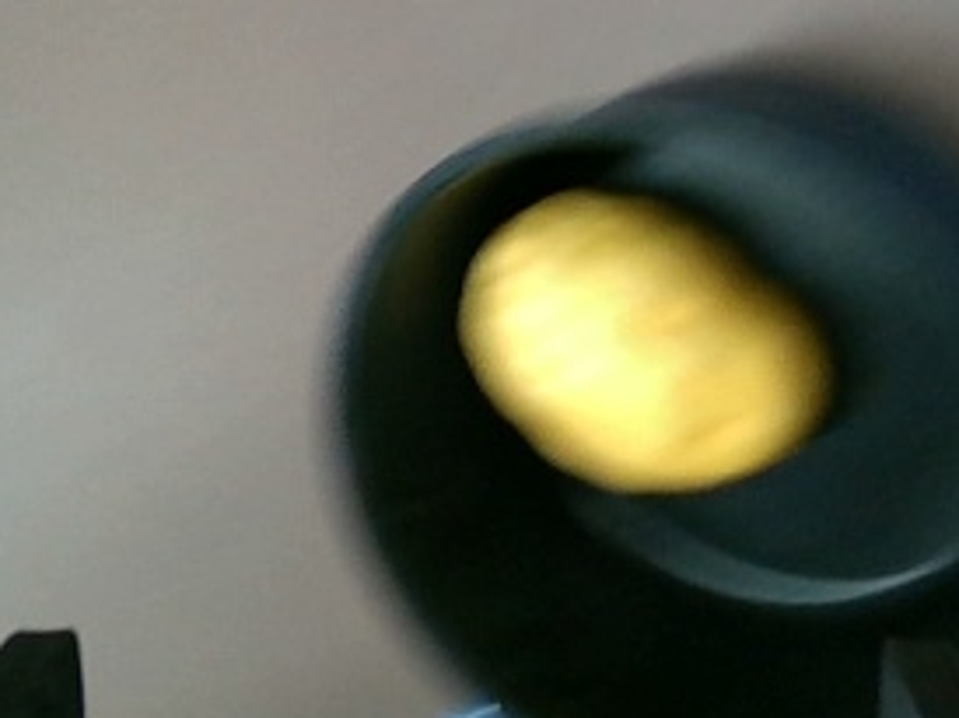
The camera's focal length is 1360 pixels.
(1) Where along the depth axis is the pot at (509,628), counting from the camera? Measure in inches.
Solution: Roughly 14.3 in.
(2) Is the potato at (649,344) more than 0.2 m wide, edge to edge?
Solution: No.
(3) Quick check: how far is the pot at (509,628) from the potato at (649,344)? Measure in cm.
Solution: Roughly 9.5 cm.
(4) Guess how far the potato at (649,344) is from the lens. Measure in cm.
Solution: Roughly 32.9 cm.
